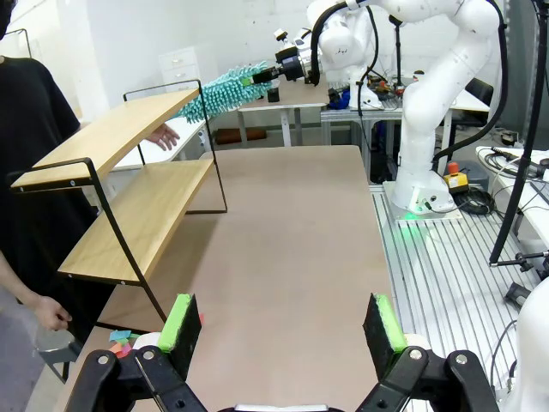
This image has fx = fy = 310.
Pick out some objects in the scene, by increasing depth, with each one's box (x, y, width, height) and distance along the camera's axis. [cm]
- colorful sticky note: [116, 343, 16, 16], 48.8 cm
- colorful sticky note: [110, 330, 21, 12], 52.1 cm
- wooden two-tier shelf: [9, 81, 218, 240], 57.5 cm
- gray stool: [35, 328, 46, 56], 99.0 cm
- white drawer cabinet: [159, 45, 59, 47], 185.3 cm

